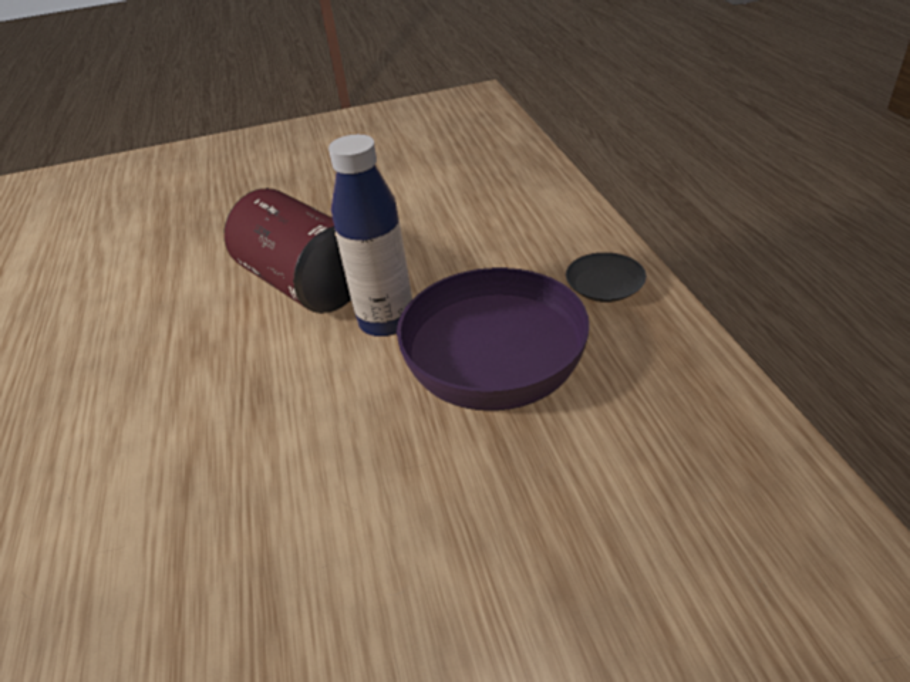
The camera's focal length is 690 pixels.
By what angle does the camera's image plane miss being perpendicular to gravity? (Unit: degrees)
49

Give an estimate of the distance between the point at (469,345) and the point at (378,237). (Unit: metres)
0.104

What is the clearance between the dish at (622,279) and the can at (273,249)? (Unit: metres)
0.159

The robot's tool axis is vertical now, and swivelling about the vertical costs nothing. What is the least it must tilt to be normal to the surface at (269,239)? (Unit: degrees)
44

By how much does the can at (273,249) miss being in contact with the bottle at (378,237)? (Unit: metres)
0.012

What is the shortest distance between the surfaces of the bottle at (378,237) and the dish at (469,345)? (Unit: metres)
0.005

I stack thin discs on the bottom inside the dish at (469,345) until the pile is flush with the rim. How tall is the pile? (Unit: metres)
0.022

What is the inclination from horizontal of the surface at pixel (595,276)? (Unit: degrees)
0

